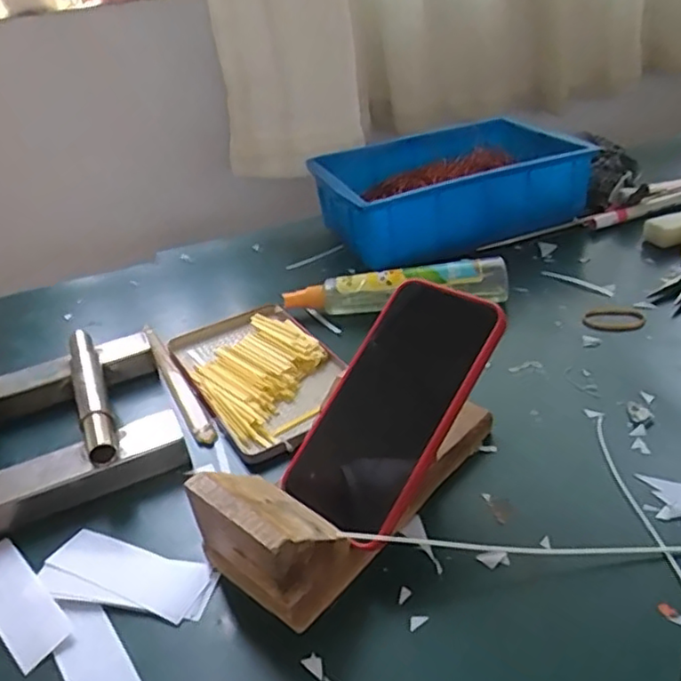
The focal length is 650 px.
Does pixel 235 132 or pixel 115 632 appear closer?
pixel 115 632

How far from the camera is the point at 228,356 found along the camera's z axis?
0.577 meters

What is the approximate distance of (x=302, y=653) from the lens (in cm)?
34.7

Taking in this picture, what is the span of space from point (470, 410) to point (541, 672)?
0.181m

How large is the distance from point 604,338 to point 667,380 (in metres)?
0.072

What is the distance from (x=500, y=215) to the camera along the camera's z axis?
72.2 centimetres

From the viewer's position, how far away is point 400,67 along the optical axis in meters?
1.050

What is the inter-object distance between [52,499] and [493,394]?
13.30 inches

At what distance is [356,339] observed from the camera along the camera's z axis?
1.988ft

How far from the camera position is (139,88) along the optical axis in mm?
1022

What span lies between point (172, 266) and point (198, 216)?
298 millimetres

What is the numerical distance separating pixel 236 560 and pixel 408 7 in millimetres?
917

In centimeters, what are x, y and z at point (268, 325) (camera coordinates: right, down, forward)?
(-6.7, -1.4, 61.3)

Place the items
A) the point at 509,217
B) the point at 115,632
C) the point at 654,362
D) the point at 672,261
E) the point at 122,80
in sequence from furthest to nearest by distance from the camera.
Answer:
the point at 122,80 > the point at 509,217 > the point at 672,261 > the point at 654,362 > the point at 115,632

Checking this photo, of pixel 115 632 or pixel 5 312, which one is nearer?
pixel 115 632

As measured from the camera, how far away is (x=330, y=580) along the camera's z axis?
0.364 meters

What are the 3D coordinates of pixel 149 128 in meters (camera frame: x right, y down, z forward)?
(-0.305, -0.339, 1.042)

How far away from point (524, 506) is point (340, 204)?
0.395 meters

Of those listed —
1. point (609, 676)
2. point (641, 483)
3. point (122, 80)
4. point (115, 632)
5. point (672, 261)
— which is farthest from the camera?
point (122, 80)

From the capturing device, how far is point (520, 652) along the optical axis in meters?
0.337

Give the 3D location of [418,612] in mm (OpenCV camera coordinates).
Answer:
(43, 149, 358)

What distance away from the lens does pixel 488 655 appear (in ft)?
1.100

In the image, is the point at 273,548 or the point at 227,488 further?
the point at 227,488
